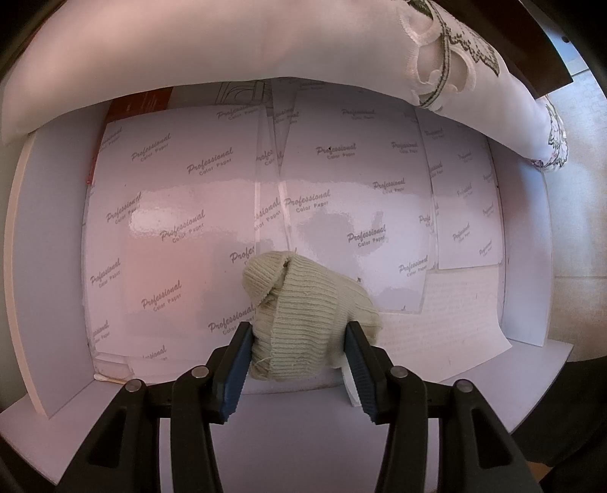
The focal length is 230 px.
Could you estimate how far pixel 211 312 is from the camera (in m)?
0.135

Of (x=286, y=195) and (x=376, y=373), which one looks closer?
(x=376, y=373)

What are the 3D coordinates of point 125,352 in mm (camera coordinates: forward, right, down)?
(119, -119, 62)

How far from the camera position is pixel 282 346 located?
9.6 cm

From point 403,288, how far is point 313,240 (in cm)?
7.7

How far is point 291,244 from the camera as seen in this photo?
14.2 centimetres

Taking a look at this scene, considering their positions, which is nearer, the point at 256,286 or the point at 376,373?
the point at 376,373

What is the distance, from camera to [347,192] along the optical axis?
0.150 m

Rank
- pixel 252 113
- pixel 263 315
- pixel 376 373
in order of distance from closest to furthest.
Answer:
pixel 376 373, pixel 263 315, pixel 252 113

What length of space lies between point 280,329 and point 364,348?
36mm

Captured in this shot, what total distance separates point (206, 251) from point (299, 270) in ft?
0.213

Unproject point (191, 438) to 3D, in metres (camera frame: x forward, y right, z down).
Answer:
(0.042, -0.027, 0.045)

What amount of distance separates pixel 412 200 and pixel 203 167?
0.502 feet

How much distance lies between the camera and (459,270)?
0.577 ft

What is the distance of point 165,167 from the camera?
0.414 feet

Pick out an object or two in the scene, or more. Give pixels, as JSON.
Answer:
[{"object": "white embroidered cloth", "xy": [228, 57]}]

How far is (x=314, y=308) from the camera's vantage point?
100mm

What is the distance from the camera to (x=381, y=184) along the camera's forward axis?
156 mm
